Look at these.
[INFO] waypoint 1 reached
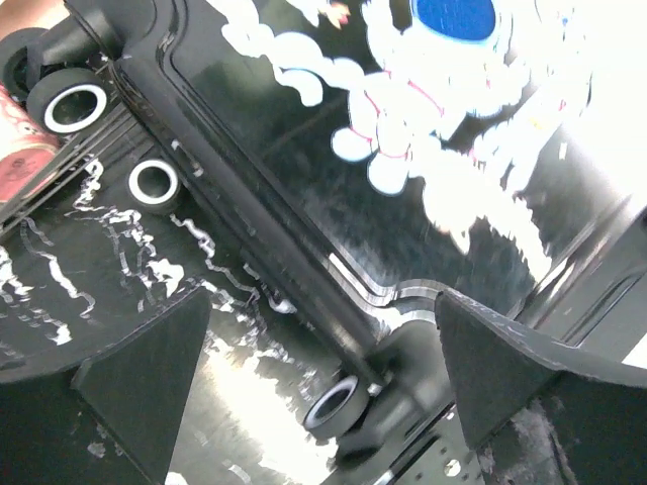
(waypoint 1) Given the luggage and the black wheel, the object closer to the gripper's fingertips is the luggage.
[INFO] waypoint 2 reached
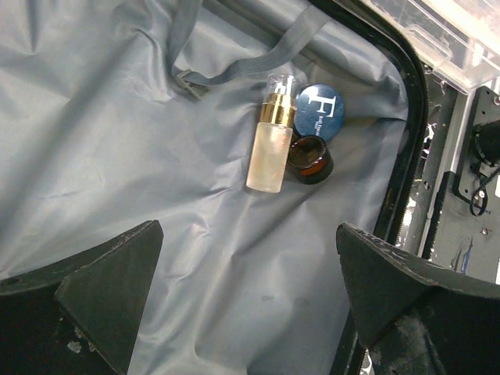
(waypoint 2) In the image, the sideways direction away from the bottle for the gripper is left.
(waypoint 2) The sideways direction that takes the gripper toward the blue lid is right.
